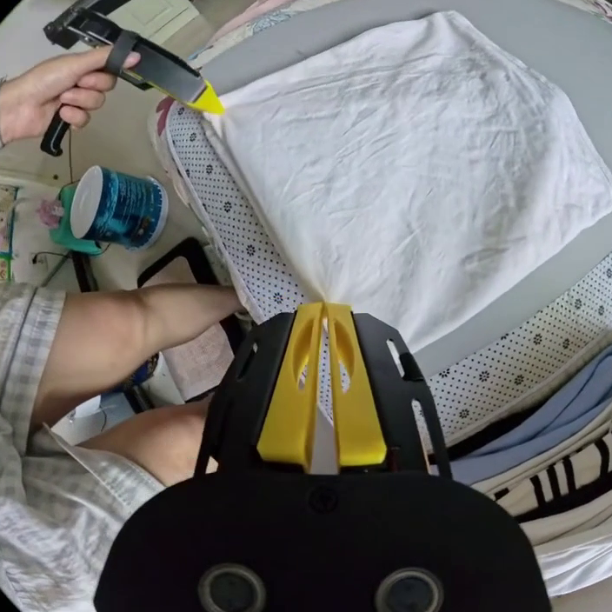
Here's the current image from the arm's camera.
What's the 3D distance the surface at (417, 282) to the surface at (429, 308) in inches? Number only.
1.2
Which one is more distant from the lens: the surface at (128, 267) or the surface at (417, 282)?
surface at (128, 267)
Let me know the depth of the surface at (195, 116). [inches] Number only.
12.6
